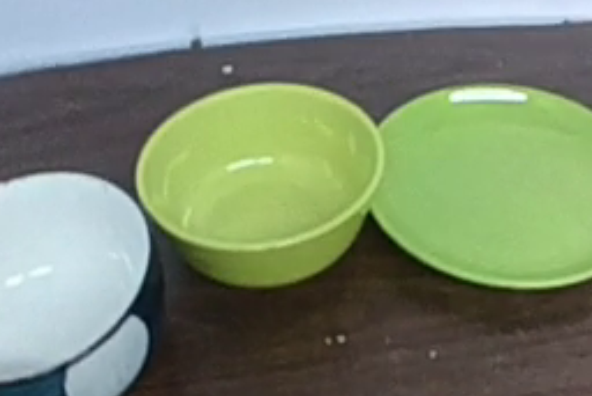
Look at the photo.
more remote of the green bowl at pixel x=257, y=177 and the blue bowl at pixel x=31, y=295: The green bowl.
gripper opening for the green bowl at pixel x=257, y=177: 0.111 m.
